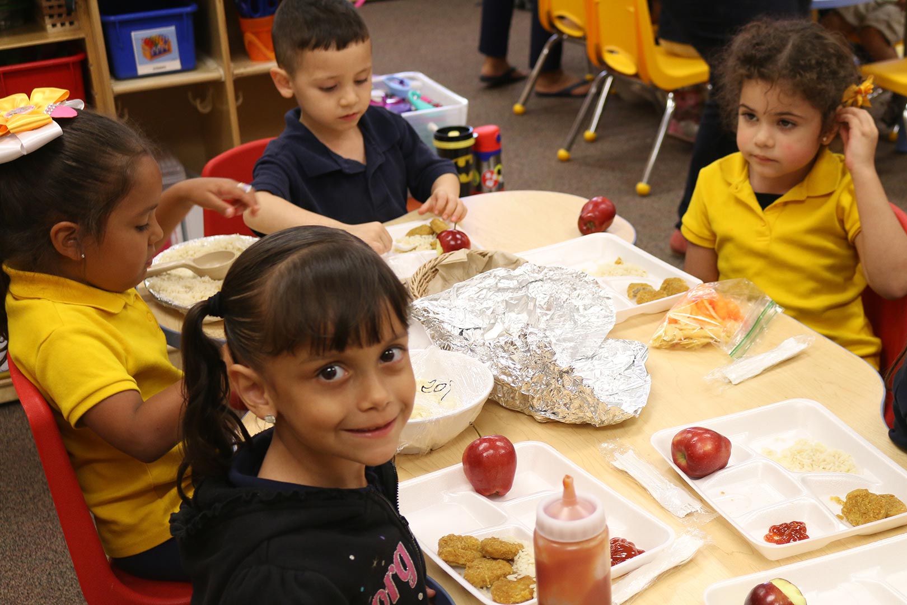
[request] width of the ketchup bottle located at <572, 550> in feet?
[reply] approximately 0.2 feet
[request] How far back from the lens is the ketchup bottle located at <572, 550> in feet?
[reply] approximately 3.4 feet
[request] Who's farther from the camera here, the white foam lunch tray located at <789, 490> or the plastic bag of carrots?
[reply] the plastic bag of carrots
